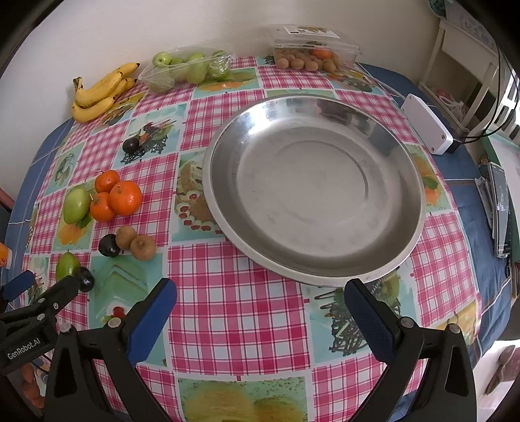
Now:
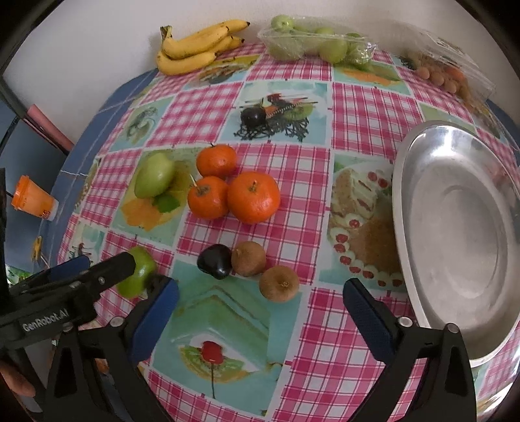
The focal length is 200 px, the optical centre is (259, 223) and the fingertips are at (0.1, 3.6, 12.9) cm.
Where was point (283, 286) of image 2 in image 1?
[140, 244]
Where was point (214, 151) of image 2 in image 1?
[103, 175]
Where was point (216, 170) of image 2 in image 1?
[106, 188]
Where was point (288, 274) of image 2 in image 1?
[144, 237]
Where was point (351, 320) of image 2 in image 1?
[199, 264]
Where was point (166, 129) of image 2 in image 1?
[81, 168]
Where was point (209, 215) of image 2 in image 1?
[104, 218]
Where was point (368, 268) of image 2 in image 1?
[205, 224]
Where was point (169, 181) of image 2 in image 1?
[87, 207]
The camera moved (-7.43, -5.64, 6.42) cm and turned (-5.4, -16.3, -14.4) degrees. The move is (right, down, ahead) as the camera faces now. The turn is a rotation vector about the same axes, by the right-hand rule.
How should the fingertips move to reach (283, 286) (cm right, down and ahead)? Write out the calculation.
Same point in image 1: (140, 244)
Lens distortion: significant, but it mostly cancels in the depth
Corrected for the turn = (140, 244) rotated by (5.4, 16.3, 14.4) degrees = (208, 204)
Disparity in y = 204 - 286 = -82 px
Pixels from centre = 204 - 223 = -19 px
Depth = (focal length * move down - pixels from centre * move ahead) / disparity = (200 * (-5.64) - (-19) * 6.42) / (-82) = (-1128 - (-121.98)) / (-82) = -1006.02 / (-82) = 12.3 cm
Right of the camera ≈ 1.6 cm
Down from the camera ≈ 4.0 cm
Offset = (right, down, depth) - fingertips = (1.6, 4.0, 12.3) - (0.1, 3.6, 12.9) = (1.5, 0.4, -0.6) cm
Would the fingertips close on that exact spot? yes
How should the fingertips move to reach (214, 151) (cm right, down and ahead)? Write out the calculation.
Same point in image 1: (103, 175)
Lens distortion: too large to triangulate
Estimated depth ≈ 15.9 cm
Right of the camera ≈ -3.8 cm
Down from the camera ≈ -6.1 cm
Offset = (right, down, depth) - fingertips = (-3.8, -6.1, 15.9) - (0.1, 3.6, 12.9) = (-3.9, -9.7, 3.0) cm
Would the fingertips close on that exact spot? no
